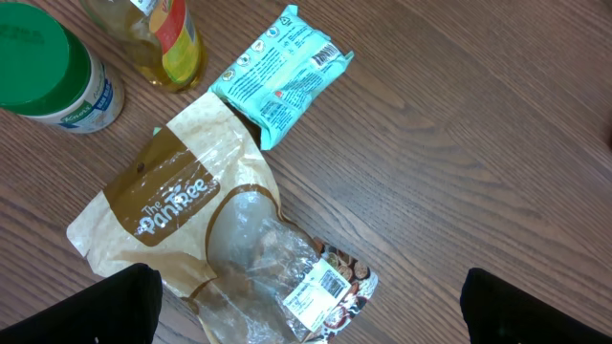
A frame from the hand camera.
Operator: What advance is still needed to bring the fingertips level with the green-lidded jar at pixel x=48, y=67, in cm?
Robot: Along where the gripper points, the separation between its tips and the green-lidded jar at pixel x=48, y=67 is 12.8 centimeters.
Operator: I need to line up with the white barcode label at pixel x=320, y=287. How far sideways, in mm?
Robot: The off-center distance of the white barcode label at pixel x=320, y=287 from the gripper centerline is 12 millimeters to the right.
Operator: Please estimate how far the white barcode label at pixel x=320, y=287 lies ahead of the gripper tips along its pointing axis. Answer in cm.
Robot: The approach-axis offset between the TCP and the white barcode label at pixel x=320, y=287 is 11.6 centimeters.
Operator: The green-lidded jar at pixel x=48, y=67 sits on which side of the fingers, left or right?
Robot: To reach the green-lidded jar at pixel x=48, y=67, the hand has to go left.
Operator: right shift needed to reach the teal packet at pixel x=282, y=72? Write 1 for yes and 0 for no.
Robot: 0
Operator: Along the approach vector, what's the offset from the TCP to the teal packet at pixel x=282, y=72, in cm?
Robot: The forward distance from the fingertips along the gripper's pointing direction to the teal packet at pixel x=282, y=72 is 21.4 centimeters.
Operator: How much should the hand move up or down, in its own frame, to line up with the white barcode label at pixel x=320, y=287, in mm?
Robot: The up/down offset of the white barcode label at pixel x=320, y=287 from the tool axis, in the gripper's frame, is 124 millimeters down.
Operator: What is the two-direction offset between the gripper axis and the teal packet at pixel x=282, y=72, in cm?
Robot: The alignment correction needed for the teal packet at pixel x=282, y=72 in gripper coordinates is 2.1 centimeters to the left and 3.1 centimeters up.
